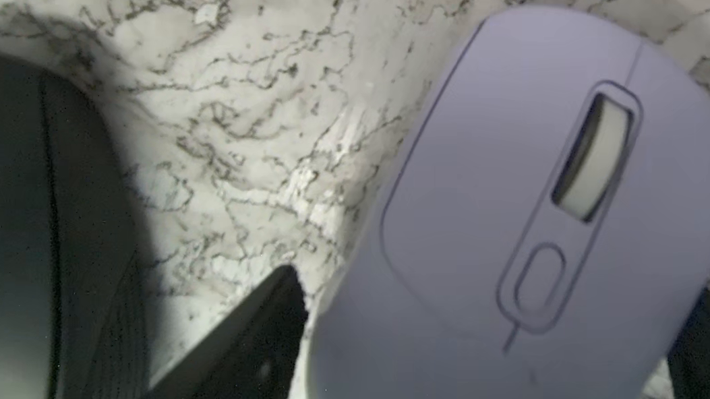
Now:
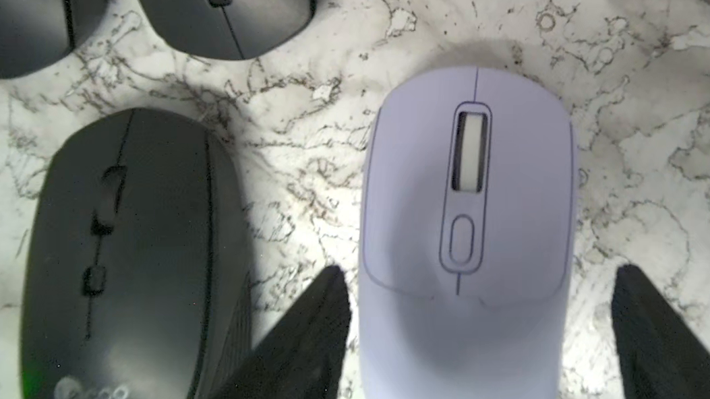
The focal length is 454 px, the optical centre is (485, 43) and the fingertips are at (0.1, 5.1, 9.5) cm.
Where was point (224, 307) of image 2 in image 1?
[91, 301]
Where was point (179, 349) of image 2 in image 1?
[25, 360]
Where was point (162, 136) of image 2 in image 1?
out of view
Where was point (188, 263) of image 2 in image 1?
[25, 251]
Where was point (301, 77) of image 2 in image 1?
out of view
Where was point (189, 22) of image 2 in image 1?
out of view
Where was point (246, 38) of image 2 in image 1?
out of view
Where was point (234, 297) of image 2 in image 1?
[109, 286]
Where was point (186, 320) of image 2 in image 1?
[29, 324]
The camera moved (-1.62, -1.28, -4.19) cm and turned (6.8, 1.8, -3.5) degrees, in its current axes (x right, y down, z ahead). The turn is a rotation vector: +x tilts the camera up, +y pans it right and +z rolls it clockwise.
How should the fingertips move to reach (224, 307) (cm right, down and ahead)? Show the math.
In image 1: (91, 301)
Lens distortion: small
Corrected for the turn = (91, 301) rotated by (-6.8, -1.8, 3.5) degrees = (14, 359)
Disparity in x = 14 - 224 = -210 px
Pixels from centre = 14 - 485 = -471 px
Depth = (focal length * move right - pixels from centre * move ahead) / disparity = (454 * (-1.62) - (-471) * (-4.19)) / (-210) = (-735.48 - 1973.49) / (-210) = -2708.97 / (-210) = 12.9 cm
Right of the camera ≈ -7.4 cm
Down from the camera ≈ 7.0 cm
From the fingertips = (right, down, depth) - fingertips = (-7.4, 7.0, 12.9) - (0.1, 5.1, 9.5) = (-7.5, 1.9, 3.4) cm
If I closed now, would that point be between the fingertips? no
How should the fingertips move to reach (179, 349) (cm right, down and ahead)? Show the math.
In image 1: (25, 360)
Lens distortion: small
Corrected for the turn = (25, 360) rotated by (-6.8, -1.8, 3.5) degrees = (-75, 427)
Disparity in x = -75 - 179 = -254 px
Pixels from centre = -75 - 485 = -560 px
Depth = (focal length * move right - pixels from centre * move ahead) / disparity = (454 * (-1.62) - (-560) * (-4.19)) / (-254) = (-735.48 - 2346.4) / (-254) = -3081.88 / (-254) = 12.1 cm
Right of the camera ≈ -8.2 cm
Down from the camera ≈ 7.6 cm
From the fingertips = (right, down, depth) - fingertips = (-8.2, 7.6, 12.1) - (0.1, 5.1, 9.5) = (-8.3, 2.5, 2.6) cm
If I closed now, would that point be between the fingertips? no
